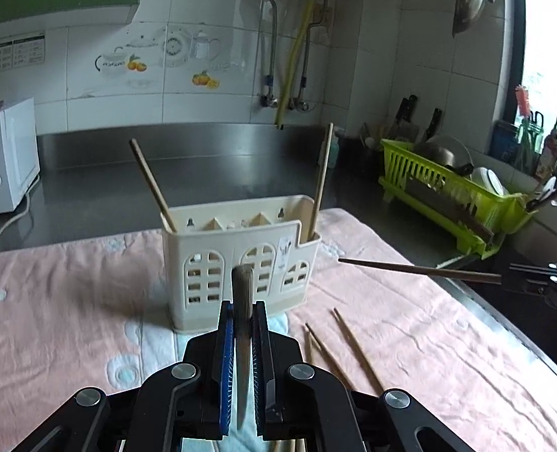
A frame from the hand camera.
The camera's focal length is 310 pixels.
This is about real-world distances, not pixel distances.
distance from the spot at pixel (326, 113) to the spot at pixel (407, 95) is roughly 35cm
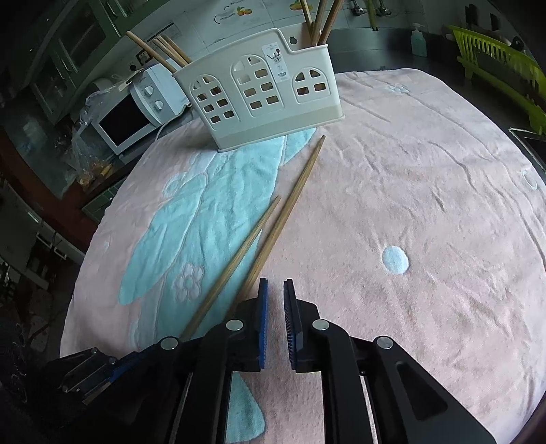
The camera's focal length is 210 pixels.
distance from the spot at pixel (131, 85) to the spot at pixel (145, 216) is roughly 65cm
